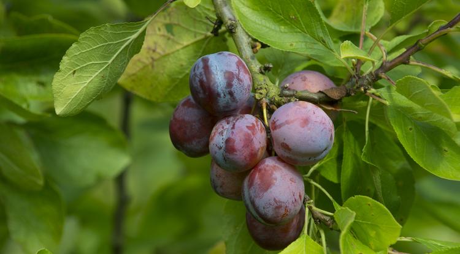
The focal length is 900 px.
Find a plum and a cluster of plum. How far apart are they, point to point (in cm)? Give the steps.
Plum: pixel (273, 191), depth ≈ 50.0 cm
Cluster of plum: pixel (248, 144), depth ≈ 49.9 cm
Offset in the image plane ≈ 3.0 cm
Depth offset = 50.0 - 49.9 = 0.1 cm
Distance = √(offset in the image plane² + depth offset²) = √(3.0² + 0.1²) = 3.0 cm
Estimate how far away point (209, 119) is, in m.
0.54
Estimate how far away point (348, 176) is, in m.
0.55
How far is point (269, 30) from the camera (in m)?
0.55
